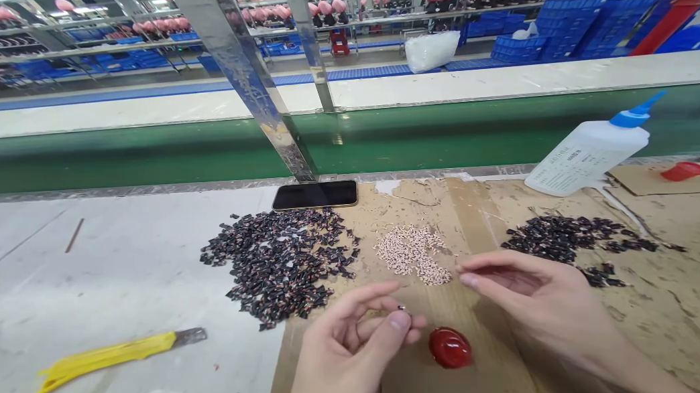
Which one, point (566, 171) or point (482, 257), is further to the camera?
point (566, 171)

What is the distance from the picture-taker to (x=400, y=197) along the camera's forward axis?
1.259ft

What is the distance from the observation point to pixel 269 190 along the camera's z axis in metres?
0.45

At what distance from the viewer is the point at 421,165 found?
0.46m

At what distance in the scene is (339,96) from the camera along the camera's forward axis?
0.77m

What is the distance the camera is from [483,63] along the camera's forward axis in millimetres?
2777

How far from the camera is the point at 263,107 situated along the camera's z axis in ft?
0.90

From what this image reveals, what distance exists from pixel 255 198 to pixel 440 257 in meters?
0.37

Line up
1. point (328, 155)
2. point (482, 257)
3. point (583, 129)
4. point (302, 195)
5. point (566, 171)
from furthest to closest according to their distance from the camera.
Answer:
point (328, 155)
point (302, 195)
point (566, 171)
point (583, 129)
point (482, 257)

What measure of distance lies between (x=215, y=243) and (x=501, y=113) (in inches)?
31.61

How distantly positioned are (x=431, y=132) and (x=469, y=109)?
0.21 m

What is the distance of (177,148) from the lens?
69.3 cm

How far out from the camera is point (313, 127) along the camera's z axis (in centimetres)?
61.9

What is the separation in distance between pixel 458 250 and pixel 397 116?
532 mm

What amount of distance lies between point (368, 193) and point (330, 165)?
14.9cm

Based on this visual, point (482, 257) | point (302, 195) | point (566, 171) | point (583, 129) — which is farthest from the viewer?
point (302, 195)

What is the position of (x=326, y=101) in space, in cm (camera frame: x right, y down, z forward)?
(-7.7, -41.2, 66.1)

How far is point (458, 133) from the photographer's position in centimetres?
51.2

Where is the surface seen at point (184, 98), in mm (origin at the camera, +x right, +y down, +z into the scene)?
(-772, -609, 984)

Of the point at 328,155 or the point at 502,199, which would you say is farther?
the point at 328,155

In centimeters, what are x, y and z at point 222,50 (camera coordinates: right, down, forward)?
(-13.4, -20.3, 21.3)

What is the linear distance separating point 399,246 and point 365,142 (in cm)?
36.3

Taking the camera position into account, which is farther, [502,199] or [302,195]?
[302,195]
